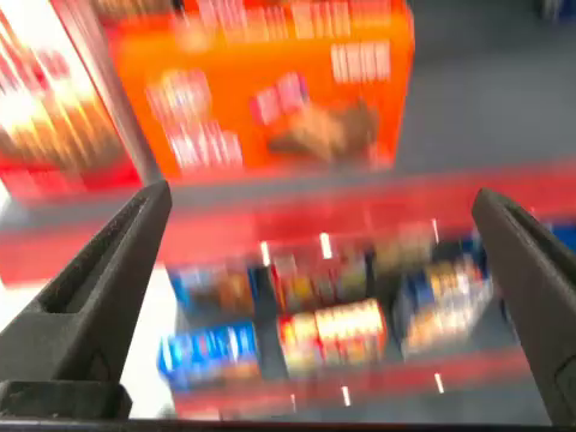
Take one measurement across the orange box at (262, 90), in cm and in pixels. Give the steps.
Physical size ~ 15.6 cm
Endpoints: (131, 101), (408, 78)
Size in pixels = sqrt((408 - 131)**2 + (101 - 78)**2) = 278 px
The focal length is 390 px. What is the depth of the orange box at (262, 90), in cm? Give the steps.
Depth = focal length * physical size / size in pixels = 390 * 15.6 / 278 = 21.9 cm
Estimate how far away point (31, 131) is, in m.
0.237
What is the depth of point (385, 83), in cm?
21.5
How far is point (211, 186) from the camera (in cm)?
25.8
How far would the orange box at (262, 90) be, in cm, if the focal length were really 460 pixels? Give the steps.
Depth = focal length * physical size / size in pixels = 460 * 15.6 / 278 = 25.8 cm
